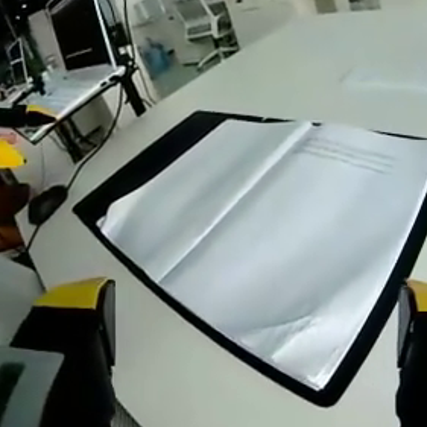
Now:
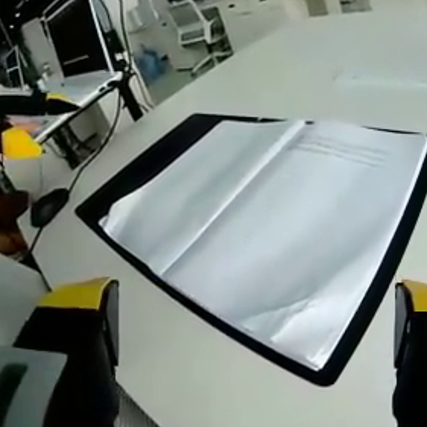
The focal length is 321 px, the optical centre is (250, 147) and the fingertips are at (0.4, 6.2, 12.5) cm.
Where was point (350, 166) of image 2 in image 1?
[357, 172]
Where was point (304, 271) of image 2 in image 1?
[309, 284]
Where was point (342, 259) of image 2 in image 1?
[347, 273]
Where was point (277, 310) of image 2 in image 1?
[278, 327]
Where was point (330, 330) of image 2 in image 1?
[333, 349]
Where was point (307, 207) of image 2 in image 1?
[313, 215]
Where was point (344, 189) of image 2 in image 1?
[351, 196]
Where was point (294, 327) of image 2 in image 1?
[295, 345]
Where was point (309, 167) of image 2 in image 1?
[315, 172]
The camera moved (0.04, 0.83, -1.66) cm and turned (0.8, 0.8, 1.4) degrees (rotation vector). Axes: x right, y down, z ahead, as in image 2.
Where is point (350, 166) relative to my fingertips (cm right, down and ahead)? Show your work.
Match in image 1: (357, 172)
Lens distortion: small
Without the rotation = (357, 172) rotated by (-0.8, -0.8, -1.4) degrees = (353, 174)
Disparity in y = 174 - 166 = 8 px, too small to triangulate
Depth by eye ≈ 35.6 cm
Right of the camera ≈ 11.4 cm
Down from the camera ≈ 2.1 cm
From the fingertips = (right, down, depth) - fingertips = (11.4, 2.1, 35.6) - (0.4, 6.2, 12.5) = (11.0, -4.1, 23.1) cm
Between the fingers? no
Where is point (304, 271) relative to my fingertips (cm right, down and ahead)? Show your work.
Match in image 1: (309, 284)
Lens distortion: too large to triangulate
Depth by eye ≈ 25.6 cm
Right of the camera ≈ 4.6 cm
Down from the camera ≈ 10.5 cm
From the fingertips = (right, down, depth) - fingertips = (4.6, 10.5, 25.6) - (0.4, 6.2, 12.5) = (4.2, 4.3, 13.1) cm
Between the fingers? no
